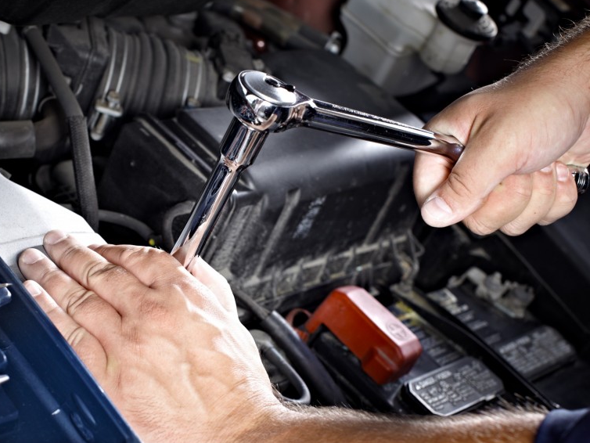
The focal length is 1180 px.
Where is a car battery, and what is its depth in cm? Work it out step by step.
Position in the image: (425, 376)
Edge pixels: (314, 350), (504, 387)
Apparent size = √((504 − 314)² + (387 − 350)²) = 194 px
Actual size ≈ 16.7 cm
Depth = focal length × actual size / apparent size = 1180 × 16.7 / 194 = 101.6 cm
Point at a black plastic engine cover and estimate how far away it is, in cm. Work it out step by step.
Position in the image: (283, 192)
Edge pixels: (106, 171), (415, 206)
Apparent size = √((415 − 106)² + (206 − 171)²) = 311 px
Actual size ≈ 26.8 cm
Depth = focal length × actual size / apparent size = 1180 × 26.8 / 311 = 101.7 cm
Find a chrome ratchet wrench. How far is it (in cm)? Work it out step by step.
Position in the image: (286, 113)
Edge pixels: (219, 157), (585, 169)
Apparent size = √((585 − 219)² + (169 − 157)²) = 366 px
Actual size ≈ 22.3 cm
Depth = focal length × actual size / apparent size = 1180 × 22.3 / 366 = 71.9 cm
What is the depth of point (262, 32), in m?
1.257
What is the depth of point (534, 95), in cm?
81.8
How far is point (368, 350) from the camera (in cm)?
99.1
